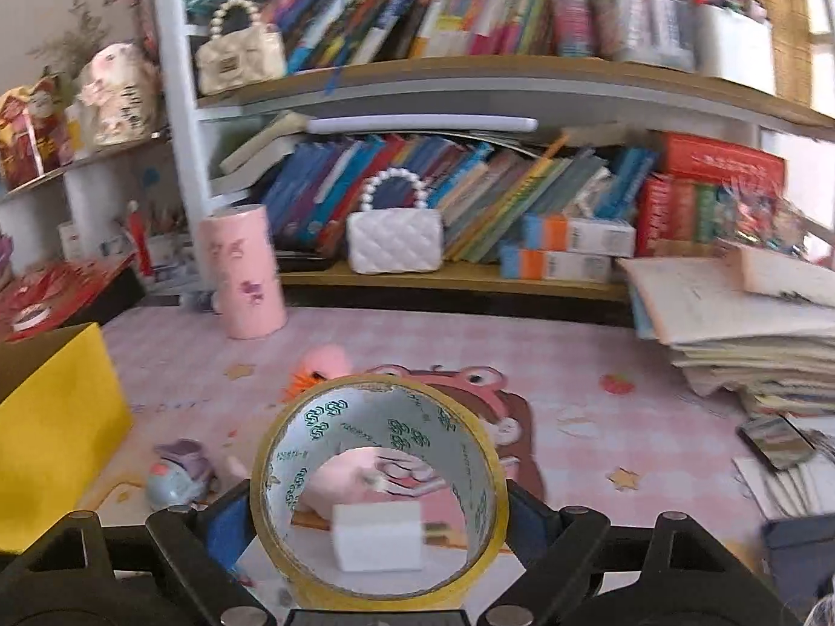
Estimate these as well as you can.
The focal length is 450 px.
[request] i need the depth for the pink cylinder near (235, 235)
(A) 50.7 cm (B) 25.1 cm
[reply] A
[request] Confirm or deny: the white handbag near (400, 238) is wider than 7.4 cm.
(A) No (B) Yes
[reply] B
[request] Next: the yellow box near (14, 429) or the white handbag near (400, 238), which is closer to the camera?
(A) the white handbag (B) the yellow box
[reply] B
